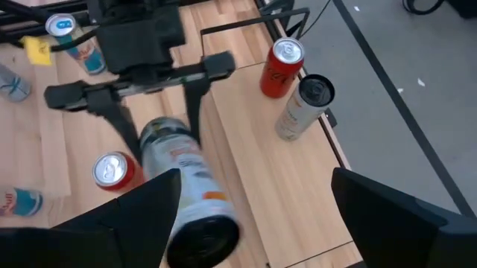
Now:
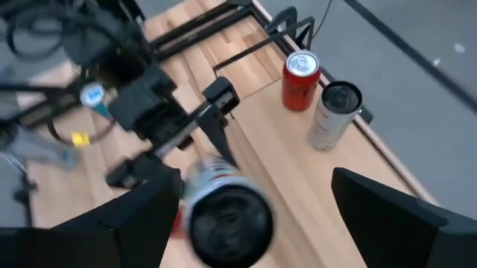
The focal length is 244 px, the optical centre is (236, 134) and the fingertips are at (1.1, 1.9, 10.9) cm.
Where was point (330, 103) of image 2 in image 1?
[305, 93]
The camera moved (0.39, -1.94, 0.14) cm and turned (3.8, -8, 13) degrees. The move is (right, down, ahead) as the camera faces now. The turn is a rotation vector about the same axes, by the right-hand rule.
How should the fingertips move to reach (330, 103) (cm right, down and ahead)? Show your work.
Match in image 1: (305, 93)
Lens distortion: small
With the camera's turn undone = (305, 93) rotated by (-3.8, 8, -13) degrees = (332, 89)
Parallax in y = 89 − 103 = -14 px
Pixels from centre = 89 − 134 = -45 px
Depth = (focal length × move down − pixels from centre × move ahead) / parallax = (244 × (-1.94) − (-45) × 0.14) / (-14) = (-473.36 − (-6.3)) / (-14) = -467.06 / (-14) = 33.4 cm
Right of the camera ≈ 12.9 cm
Down from the camera ≈ -4.4 cm
From the fingertips = (right, down, depth) − fingertips = (12.9, -4.4, 33.4) − (1.1, 1.9, 10.9) = (11.8, -6.3, 22.5) cm
Is that point where the fingertips would close? no
